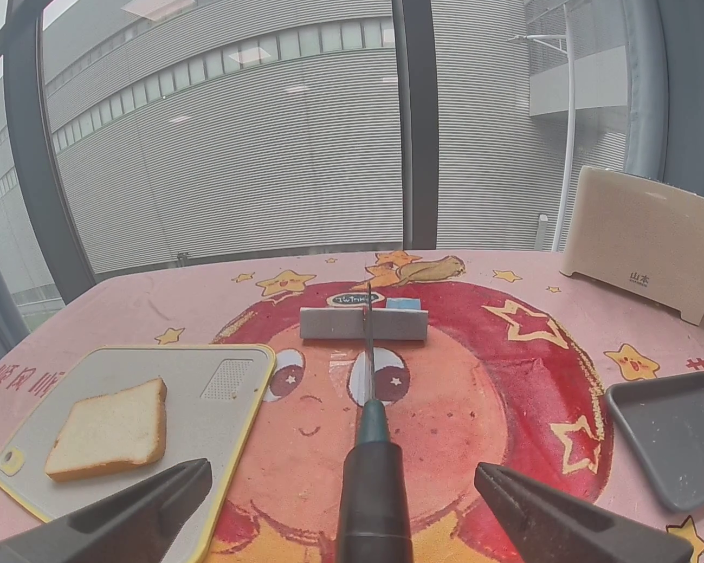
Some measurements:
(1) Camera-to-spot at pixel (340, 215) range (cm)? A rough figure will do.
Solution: Roughly 87 centimetres.
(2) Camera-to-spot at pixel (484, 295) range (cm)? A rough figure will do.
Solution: Roughly 31 centimetres.
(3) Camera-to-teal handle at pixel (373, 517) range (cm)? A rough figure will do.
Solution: Roughly 6 centimetres.
